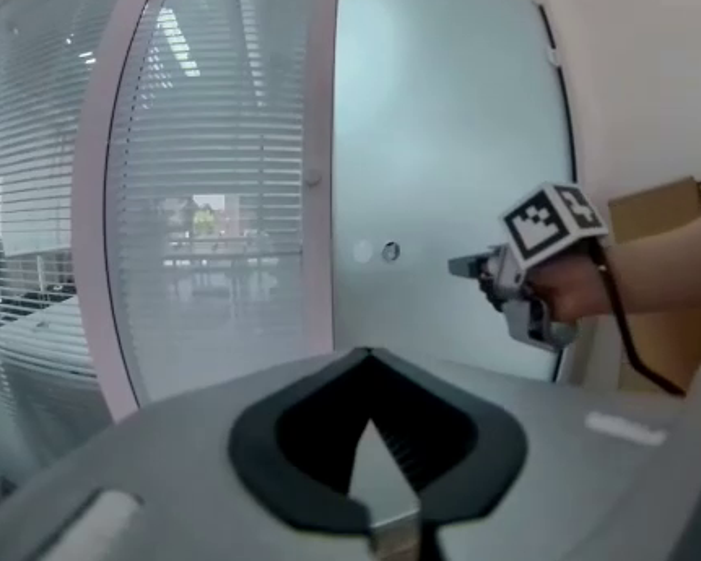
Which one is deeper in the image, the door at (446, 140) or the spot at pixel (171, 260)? the door at (446, 140)
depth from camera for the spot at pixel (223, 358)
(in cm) 44.2cm
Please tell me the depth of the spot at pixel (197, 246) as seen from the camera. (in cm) 38.1cm
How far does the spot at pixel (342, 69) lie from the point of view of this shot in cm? 37.1cm
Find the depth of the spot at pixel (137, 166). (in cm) 31.4cm
